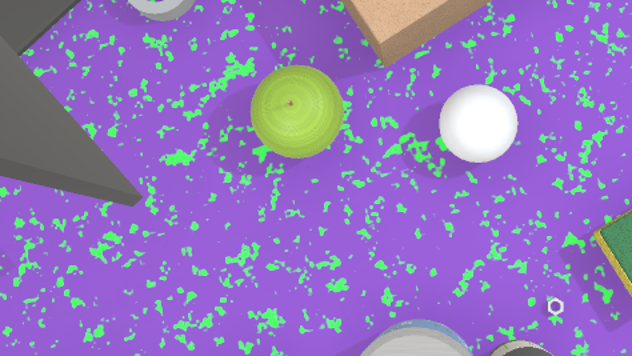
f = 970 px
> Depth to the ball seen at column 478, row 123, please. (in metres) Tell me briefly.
I'd estimate 0.584 m.
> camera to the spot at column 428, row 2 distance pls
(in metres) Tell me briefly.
Its depth is about 0.574 m.
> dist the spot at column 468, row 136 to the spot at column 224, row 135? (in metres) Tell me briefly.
About 0.168 m.
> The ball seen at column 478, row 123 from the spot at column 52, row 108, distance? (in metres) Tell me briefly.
I'd say 0.247 m.
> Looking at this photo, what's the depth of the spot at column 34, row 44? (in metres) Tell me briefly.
Around 0.676 m.
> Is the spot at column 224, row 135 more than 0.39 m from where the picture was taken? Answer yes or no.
Yes.
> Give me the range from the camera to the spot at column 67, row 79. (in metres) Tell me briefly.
Somewhere near 0.670 m.
